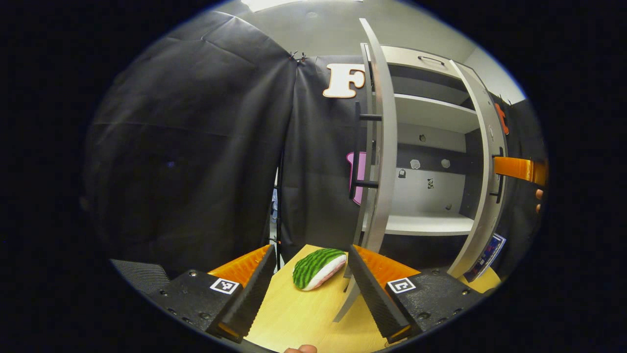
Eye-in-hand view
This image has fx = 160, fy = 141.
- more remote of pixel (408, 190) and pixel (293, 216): Pixel (293, 216)
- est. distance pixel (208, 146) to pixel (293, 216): 52.1 centimetres
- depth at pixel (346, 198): 72.7 centimetres
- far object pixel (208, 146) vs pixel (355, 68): Pixel (355, 68)
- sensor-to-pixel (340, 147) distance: 70.7 centimetres
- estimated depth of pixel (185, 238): 33.8 centimetres
